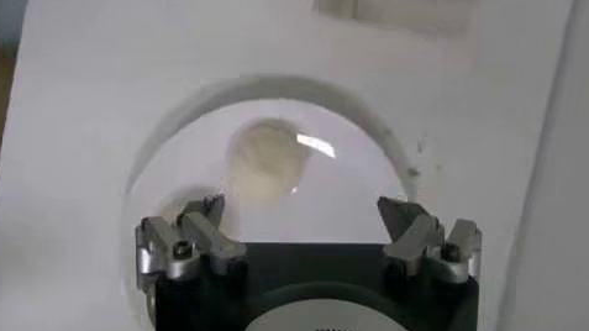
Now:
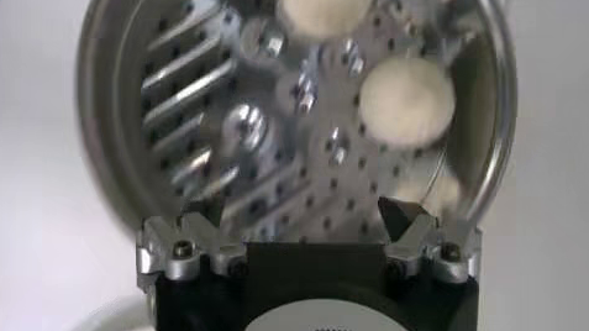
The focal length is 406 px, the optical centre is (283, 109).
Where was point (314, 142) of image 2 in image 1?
out of view
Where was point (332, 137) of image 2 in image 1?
out of view
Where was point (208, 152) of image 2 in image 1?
out of view
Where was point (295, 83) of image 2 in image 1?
out of view
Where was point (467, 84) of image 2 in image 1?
out of view
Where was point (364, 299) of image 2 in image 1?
on the gripper
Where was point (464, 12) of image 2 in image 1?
out of view
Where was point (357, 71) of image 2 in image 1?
out of view
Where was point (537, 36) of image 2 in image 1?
out of view
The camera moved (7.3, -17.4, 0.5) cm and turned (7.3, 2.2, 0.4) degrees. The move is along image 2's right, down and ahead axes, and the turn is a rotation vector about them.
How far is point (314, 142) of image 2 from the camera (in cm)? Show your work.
Same point in image 1: out of view, so can't triangulate
Depth by eye ≈ 33.3 cm
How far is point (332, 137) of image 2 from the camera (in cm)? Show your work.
Same point in image 1: out of view, so can't triangulate
Depth by eye ≈ 33.6 cm
